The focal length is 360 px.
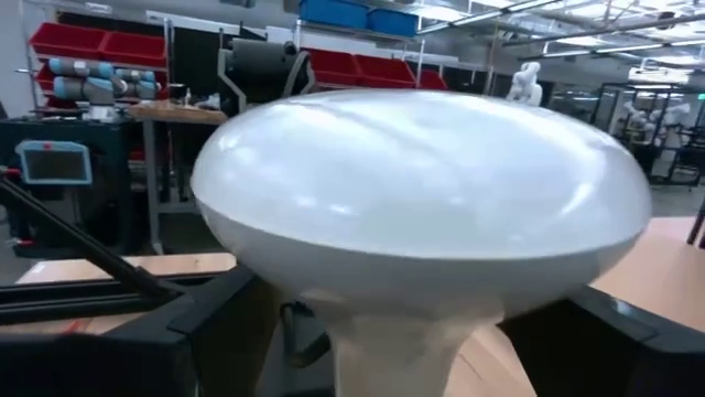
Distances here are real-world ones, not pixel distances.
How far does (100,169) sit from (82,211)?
0.290 metres

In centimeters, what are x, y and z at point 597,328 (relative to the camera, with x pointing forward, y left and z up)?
(6.5, -4.5, -2.4)

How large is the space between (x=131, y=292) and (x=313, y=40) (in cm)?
335.3

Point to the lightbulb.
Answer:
(424,200)

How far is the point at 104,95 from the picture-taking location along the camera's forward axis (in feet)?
7.019

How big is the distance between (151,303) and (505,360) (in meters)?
0.507

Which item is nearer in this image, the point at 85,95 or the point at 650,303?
the point at 650,303

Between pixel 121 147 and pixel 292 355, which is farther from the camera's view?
pixel 121 147

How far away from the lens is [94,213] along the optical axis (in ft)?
6.960

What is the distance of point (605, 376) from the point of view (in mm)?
64

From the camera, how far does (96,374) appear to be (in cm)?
3.9

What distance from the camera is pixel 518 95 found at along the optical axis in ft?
9.987

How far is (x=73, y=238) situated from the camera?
457 mm

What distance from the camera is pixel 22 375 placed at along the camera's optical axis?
0.117 feet

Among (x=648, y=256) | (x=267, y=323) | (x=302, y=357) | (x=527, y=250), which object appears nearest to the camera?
(x=527, y=250)

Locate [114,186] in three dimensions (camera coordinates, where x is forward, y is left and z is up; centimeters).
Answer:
(208.6, 142.6, 7.3)

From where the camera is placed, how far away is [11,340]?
3.5cm

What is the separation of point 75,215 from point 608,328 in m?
2.641
